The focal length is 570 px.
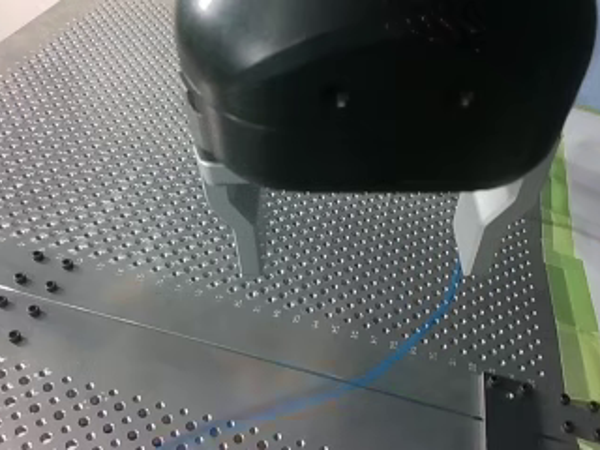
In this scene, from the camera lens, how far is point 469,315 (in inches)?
23.69

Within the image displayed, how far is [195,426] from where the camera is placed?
0.463 metres

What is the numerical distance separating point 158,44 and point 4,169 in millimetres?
365

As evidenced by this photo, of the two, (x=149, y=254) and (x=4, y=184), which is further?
(x=4, y=184)

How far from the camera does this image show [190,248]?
60.6 centimetres

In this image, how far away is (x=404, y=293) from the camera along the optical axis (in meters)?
0.609

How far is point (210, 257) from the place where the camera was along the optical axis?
60.1 cm

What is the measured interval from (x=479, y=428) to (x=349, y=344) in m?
0.139

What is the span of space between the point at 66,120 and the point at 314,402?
479 mm

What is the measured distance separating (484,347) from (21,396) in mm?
425

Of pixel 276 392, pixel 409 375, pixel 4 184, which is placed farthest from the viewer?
pixel 4 184

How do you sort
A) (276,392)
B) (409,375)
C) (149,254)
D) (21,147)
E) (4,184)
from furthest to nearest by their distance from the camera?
(21,147), (4,184), (149,254), (409,375), (276,392)

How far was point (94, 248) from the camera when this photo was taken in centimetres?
58.5

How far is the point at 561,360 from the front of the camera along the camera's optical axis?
1.892ft

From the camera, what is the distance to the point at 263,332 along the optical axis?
54.2cm

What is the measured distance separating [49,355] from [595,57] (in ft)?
3.810

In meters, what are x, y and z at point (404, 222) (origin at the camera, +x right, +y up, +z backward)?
(0.128, 0.003, -0.698)

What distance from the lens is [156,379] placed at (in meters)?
0.487

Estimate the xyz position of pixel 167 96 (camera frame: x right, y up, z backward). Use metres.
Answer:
(-0.185, 0.179, -0.812)

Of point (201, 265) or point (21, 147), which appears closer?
point (201, 265)

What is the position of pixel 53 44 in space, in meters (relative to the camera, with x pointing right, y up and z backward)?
(-0.361, 0.265, -0.861)

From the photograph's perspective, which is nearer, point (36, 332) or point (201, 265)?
point (36, 332)

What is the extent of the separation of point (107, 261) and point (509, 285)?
437mm
